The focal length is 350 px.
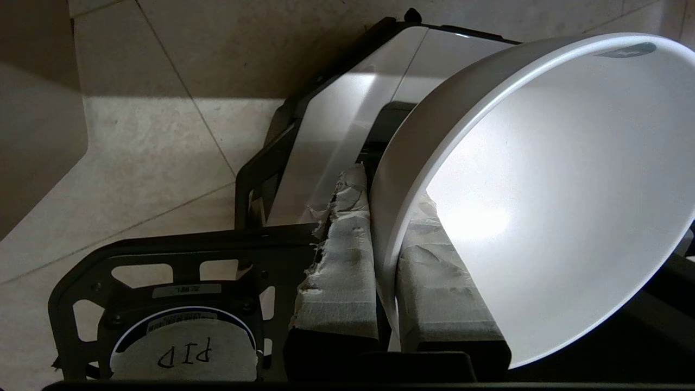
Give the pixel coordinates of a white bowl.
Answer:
(543, 190)

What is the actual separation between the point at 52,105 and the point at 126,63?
0.15 metres

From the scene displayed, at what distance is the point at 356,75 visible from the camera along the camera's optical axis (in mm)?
419

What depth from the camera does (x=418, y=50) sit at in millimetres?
419

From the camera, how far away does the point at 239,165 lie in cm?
67.3

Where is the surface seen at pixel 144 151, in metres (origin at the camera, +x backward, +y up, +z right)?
(-0.611, 0.087, -0.354)

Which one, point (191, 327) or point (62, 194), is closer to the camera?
point (191, 327)

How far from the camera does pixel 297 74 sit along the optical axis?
2.057 ft

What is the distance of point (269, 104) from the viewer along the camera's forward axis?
638 millimetres

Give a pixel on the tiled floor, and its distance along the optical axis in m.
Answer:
(146, 157), 0.618 m

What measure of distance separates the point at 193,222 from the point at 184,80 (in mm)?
270

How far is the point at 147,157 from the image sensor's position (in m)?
0.62

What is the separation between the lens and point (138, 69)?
553 mm

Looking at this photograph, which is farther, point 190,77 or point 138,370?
point 190,77

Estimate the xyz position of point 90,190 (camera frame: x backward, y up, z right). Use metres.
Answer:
(-0.614, 0.018, -0.451)

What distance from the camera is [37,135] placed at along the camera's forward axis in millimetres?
394

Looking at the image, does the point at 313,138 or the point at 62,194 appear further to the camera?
the point at 62,194

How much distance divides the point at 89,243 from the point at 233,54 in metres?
0.44

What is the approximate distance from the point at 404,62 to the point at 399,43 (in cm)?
2.3
